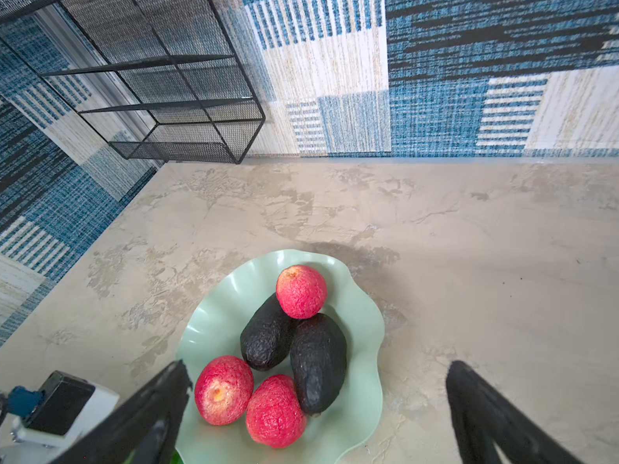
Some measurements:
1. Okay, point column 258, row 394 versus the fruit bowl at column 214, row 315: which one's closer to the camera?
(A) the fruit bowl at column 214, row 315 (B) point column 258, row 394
B
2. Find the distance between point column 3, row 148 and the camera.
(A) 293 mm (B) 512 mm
B
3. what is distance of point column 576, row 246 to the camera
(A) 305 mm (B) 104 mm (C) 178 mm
A
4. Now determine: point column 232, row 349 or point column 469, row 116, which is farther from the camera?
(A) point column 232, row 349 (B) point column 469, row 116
B
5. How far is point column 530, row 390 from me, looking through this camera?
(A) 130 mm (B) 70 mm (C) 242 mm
C
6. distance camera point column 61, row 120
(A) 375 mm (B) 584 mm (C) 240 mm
B
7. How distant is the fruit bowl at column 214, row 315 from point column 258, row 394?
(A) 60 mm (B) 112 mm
B
